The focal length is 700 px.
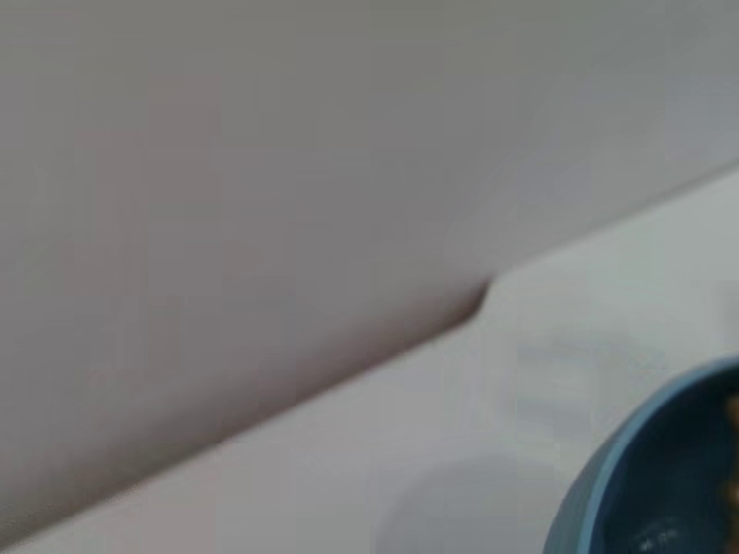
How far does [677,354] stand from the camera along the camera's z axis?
0.429 meters

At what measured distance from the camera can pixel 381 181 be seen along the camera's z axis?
32.4cm

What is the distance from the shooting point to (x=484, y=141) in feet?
1.160

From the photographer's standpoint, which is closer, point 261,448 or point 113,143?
point 113,143

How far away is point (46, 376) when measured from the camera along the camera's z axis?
0.904 feet

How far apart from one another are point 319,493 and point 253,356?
0.073 m

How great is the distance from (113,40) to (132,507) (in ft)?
0.672

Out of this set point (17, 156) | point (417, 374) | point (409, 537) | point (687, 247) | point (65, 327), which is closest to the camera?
point (17, 156)

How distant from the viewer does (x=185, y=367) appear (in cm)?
32.2

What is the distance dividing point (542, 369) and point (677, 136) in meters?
0.207

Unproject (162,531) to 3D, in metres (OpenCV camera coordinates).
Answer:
(-0.087, 0.110, 0.309)

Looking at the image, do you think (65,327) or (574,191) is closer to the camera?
(65,327)

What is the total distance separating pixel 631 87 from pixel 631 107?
1.8 cm

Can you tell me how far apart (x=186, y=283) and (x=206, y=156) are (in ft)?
0.195

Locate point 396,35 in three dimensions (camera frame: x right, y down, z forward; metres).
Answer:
(0.013, -0.095, 0.274)

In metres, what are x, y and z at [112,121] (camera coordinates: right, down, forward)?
(-0.079, -0.050, 0.225)

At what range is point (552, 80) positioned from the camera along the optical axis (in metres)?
0.357

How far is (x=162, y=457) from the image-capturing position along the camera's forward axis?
354 millimetres

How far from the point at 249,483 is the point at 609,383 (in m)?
0.210

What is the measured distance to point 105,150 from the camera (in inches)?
9.04

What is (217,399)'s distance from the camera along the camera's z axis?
1.160 ft

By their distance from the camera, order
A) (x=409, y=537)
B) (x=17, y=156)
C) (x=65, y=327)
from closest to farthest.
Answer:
(x=17, y=156) < (x=65, y=327) < (x=409, y=537)

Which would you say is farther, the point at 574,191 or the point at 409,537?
the point at 574,191
